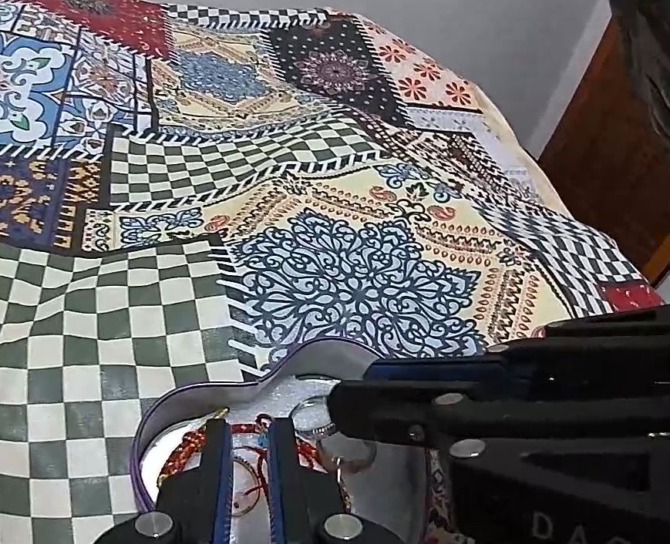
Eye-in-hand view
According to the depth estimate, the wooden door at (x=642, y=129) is 158 centimetres from the camera.
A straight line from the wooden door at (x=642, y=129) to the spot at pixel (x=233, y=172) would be 191 centimetres long.
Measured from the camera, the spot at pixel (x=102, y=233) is 25 centimetres away.
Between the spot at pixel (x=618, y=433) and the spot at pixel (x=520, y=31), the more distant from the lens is the spot at pixel (x=520, y=31).
